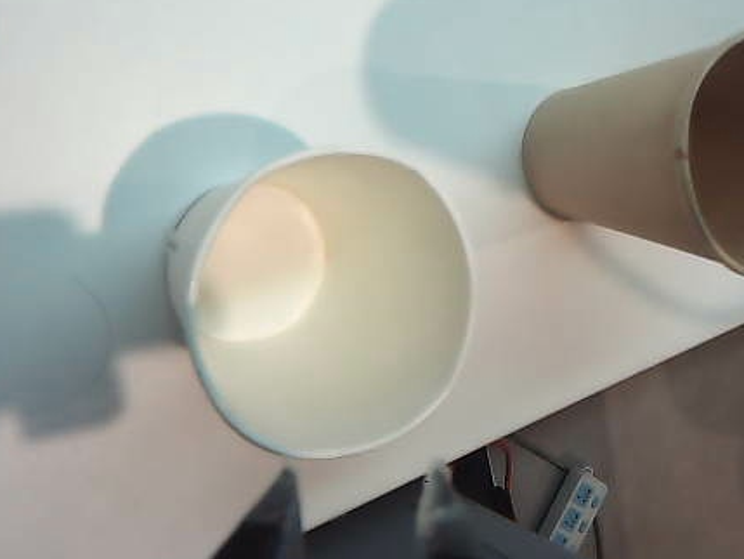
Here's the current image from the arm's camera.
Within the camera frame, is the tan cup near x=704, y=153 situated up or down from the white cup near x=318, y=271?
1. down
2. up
2.
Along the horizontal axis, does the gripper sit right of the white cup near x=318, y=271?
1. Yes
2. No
1.
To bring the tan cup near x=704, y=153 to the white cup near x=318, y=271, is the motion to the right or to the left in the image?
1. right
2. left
2.
